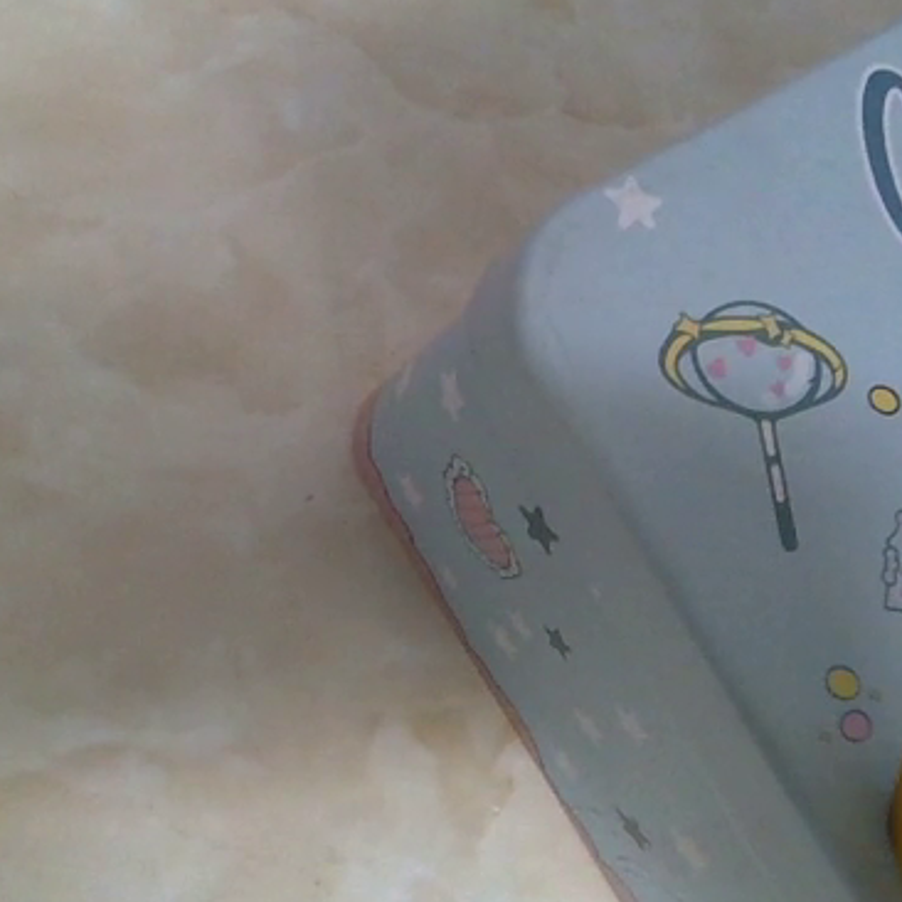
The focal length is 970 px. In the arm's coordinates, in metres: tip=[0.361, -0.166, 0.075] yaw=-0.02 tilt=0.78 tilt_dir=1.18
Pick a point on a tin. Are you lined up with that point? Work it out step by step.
Tin: pixel (866, 434)
Going straight down, the gripper lands at: (279, 734)
Gap right in the image ≈ 0.045 m
Gap up in the image ≈ 0.034 m
Image right, in the arm's axes = (cos(yaw), sin(yaw)) = (cos(-0.02), sin(-0.02)) = (1.000, -0.020)
Image up, in the arm's axes = (-sin(yaw), cos(yaw)) = (0.020, 1.000)
Move = gap right × image right + gap up × image up = 0.045 × (1.000, -0.020) + 0.034 × (0.020, 1.000) = (0.046, 0.033) m
New position = tip + move = (0.361, -0.166) + (0.046, 0.033) = (0.407, -0.133) m
Distance to move = √(0.046² + 0.033²) = 0.057 m
Lined up (within 0.02 m)? 0.057 ≥ 0.02, so no
